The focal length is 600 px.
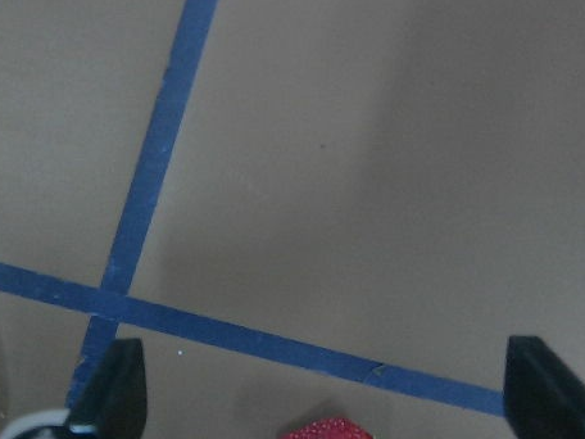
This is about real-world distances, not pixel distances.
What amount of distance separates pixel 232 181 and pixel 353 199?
0.042 meters

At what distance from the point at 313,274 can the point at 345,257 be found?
13mm

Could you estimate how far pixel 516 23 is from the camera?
20.5 cm

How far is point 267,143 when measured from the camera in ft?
0.663

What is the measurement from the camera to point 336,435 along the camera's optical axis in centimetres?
21.1

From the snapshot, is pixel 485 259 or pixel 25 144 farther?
pixel 485 259

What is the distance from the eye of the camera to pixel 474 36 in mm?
204

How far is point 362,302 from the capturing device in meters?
0.218

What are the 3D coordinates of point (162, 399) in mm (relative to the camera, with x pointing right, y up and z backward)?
(-47, -65, -215)

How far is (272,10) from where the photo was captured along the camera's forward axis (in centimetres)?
19.4

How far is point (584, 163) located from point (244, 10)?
13.3cm

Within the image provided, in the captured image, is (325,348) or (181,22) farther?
(325,348)

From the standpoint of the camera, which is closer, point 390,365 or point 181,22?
point 181,22

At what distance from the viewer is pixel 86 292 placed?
203 millimetres

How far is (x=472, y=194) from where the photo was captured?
8.47 inches

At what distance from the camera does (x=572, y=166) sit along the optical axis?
0.716 ft

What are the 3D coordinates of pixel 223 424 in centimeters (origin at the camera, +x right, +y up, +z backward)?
(-2.5, -7.5, -22.0)

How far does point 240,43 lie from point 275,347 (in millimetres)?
106

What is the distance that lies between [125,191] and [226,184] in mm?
34

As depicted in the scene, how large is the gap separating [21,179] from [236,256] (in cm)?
7.5

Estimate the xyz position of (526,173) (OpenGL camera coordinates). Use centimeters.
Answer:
(8.4, 1.6, -21.6)
